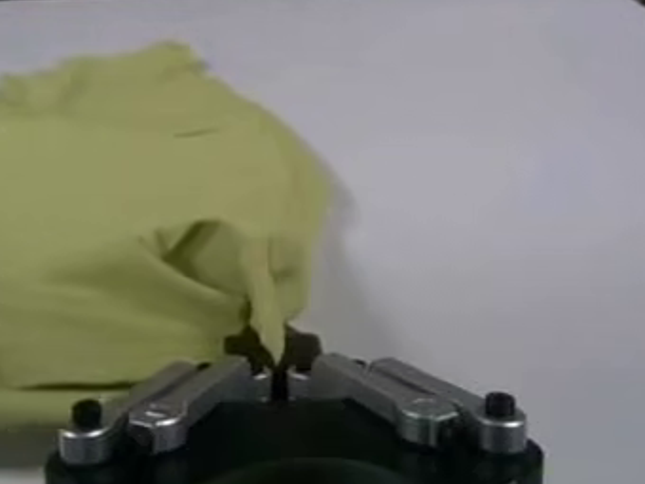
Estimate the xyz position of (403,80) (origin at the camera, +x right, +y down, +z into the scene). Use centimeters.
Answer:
(6.0, -12.2, 48.0)

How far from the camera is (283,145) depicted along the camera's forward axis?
0.39 meters

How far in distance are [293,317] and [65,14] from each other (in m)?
0.46

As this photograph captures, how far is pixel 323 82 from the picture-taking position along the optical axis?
0.48 meters

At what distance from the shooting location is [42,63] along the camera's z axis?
494 mm

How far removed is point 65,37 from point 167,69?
0.487ft

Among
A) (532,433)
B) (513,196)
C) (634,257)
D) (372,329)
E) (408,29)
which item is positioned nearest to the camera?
(532,433)

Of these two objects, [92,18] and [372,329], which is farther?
[92,18]

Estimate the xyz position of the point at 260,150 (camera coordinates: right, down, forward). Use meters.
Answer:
(-0.038, -0.055, 0.377)

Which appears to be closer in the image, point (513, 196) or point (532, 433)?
point (532, 433)

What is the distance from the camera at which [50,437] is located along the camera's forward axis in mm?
251

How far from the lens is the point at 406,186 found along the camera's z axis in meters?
0.37

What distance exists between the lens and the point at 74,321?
0.833 feet

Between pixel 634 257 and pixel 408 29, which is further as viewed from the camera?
pixel 408 29

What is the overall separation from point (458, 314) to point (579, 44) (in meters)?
0.34

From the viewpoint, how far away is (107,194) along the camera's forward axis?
1.117 ft

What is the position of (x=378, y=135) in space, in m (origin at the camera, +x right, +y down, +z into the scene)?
(0.036, -0.070, 0.418)

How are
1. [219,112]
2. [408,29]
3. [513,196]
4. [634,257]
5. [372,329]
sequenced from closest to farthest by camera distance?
[372,329]
[634,257]
[513,196]
[219,112]
[408,29]

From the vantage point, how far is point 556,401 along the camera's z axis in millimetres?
264

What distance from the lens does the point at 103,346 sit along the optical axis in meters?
0.26

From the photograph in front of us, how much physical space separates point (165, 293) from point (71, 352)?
0.05 meters

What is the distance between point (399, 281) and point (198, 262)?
0.334 ft

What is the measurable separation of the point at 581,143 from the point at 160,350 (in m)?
0.30
